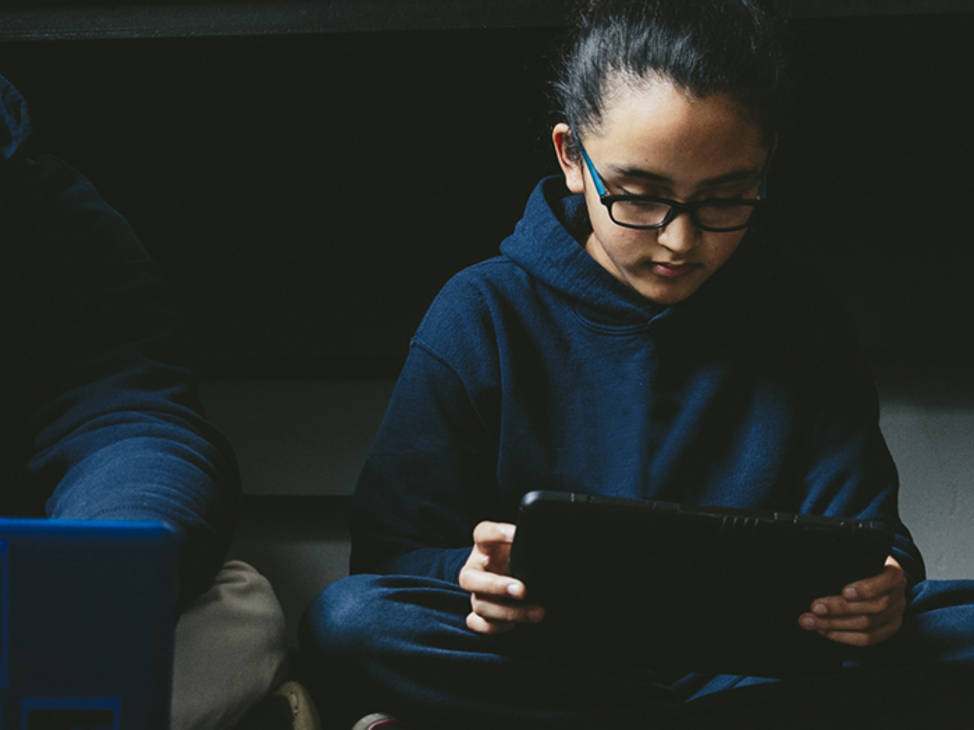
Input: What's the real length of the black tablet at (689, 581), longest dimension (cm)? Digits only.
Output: 24.0
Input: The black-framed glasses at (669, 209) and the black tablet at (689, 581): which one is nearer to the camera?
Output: black tablet
